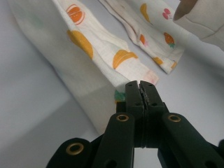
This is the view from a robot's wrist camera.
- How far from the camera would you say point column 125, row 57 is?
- About 18 cm
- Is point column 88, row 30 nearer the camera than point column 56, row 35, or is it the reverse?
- Point column 56, row 35
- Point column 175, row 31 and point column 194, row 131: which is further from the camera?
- Point column 175, row 31
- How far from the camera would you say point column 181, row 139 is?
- About 6 cm
